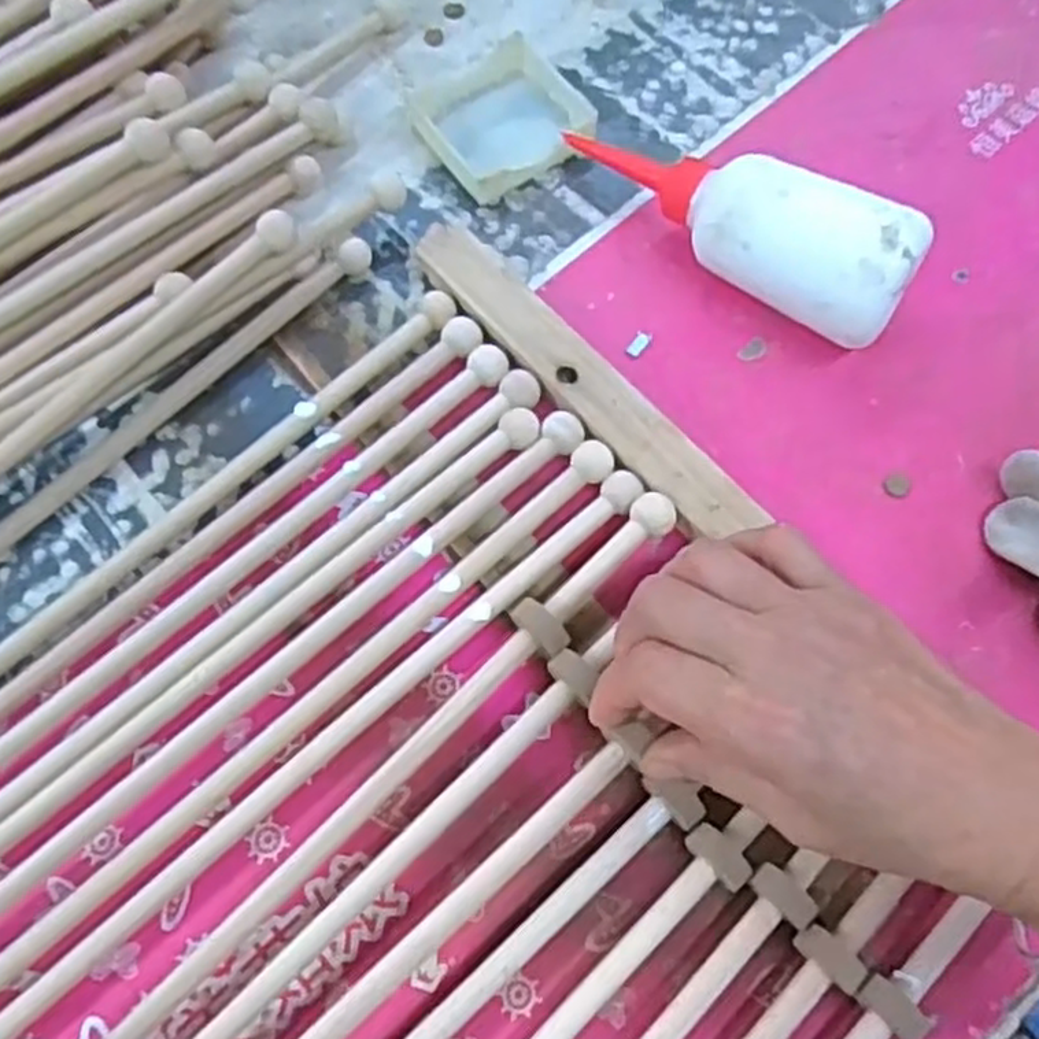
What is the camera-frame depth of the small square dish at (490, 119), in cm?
48.5
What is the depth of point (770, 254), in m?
0.407
